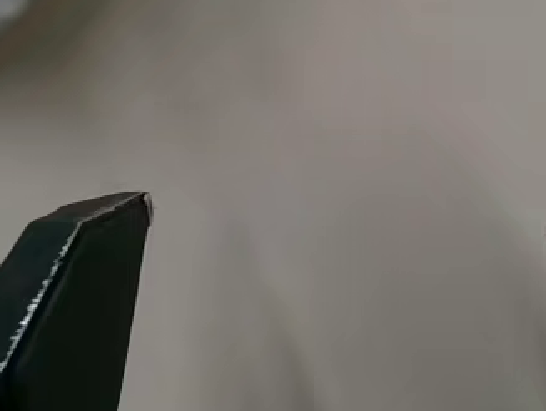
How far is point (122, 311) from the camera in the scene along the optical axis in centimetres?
8.8

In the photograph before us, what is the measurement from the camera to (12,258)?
71 mm

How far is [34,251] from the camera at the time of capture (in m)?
0.072

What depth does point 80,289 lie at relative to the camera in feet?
0.235

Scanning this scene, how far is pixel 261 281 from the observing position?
17.7 centimetres

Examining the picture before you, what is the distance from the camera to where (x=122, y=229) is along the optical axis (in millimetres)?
88

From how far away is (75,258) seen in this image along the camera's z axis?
0.071 metres

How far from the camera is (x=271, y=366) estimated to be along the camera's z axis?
0.173 metres

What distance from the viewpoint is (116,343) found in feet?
0.275
